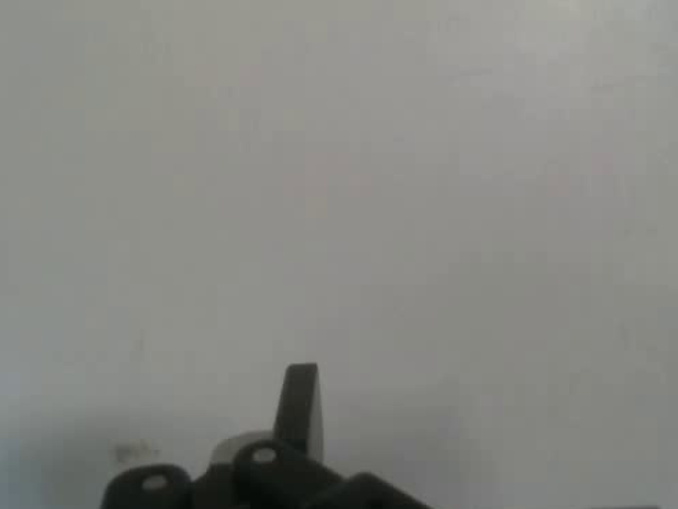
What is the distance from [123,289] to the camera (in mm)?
335

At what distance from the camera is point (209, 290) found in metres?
0.335

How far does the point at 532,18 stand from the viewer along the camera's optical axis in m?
0.327

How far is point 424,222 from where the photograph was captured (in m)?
0.334

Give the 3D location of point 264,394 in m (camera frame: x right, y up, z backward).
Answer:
(-0.030, -0.057, -0.339)

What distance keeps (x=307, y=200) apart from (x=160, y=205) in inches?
2.30

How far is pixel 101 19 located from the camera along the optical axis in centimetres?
32.5

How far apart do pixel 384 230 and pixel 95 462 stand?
0.491 ft

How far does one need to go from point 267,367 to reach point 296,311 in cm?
2.6

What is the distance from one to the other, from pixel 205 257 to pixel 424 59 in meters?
0.118

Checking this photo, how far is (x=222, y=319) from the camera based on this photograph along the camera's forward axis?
33.6 cm

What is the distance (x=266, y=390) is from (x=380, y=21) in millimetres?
154

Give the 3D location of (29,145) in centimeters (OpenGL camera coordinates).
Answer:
(-12.1, 4.3, -32.9)

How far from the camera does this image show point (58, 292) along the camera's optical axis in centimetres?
33.4

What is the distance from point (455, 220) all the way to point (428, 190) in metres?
0.017

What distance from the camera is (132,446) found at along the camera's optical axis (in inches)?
13.41

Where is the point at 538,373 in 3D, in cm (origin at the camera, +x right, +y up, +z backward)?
(8.1, -4.9, -34.0)

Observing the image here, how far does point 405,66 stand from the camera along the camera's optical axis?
328 millimetres
